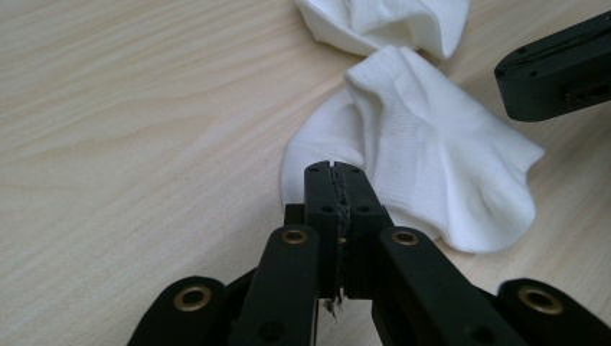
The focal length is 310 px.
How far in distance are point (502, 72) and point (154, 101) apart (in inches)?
5.94

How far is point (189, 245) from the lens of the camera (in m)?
0.115

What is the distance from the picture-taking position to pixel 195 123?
0.459 feet

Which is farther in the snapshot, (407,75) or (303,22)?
(303,22)

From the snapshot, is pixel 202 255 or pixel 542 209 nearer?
pixel 202 255

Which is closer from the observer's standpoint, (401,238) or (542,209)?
(401,238)

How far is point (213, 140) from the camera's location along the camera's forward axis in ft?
0.449

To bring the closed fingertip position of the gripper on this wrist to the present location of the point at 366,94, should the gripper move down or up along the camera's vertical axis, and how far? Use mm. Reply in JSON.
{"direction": "up", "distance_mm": 41}

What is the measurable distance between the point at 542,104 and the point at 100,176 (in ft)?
0.568

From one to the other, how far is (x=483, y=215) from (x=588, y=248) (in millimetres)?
49

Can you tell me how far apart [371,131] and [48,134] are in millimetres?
133

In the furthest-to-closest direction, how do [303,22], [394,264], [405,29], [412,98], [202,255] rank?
[303,22] → [405,29] → [412,98] → [202,255] → [394,264]

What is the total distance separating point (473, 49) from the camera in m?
0.187

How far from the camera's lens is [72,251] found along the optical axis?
10.9 centimetres

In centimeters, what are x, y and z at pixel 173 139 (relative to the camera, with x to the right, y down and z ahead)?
(-5.7, -1.5, 13.5)

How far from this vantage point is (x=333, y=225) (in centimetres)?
7.1

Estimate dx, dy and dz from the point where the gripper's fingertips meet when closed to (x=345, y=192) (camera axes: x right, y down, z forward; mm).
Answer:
(1, -2, -32)

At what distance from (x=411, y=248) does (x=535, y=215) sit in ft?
0.357

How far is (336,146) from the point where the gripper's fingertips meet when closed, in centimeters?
2.7

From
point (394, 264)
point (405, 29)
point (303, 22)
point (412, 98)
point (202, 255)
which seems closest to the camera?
point (394, 264)

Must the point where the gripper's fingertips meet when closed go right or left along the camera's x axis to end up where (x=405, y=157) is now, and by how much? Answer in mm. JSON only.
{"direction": "right", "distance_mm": 31}

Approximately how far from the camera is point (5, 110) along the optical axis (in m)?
0.132

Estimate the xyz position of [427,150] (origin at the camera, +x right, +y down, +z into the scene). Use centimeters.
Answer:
(5.1, -1.0, 13.1)

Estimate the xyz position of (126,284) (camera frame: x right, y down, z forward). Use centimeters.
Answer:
(-6.1, 3.8, 10.6)

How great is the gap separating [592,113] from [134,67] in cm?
24.5

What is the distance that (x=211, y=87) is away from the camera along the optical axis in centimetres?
15.1

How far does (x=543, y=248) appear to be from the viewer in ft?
0.428
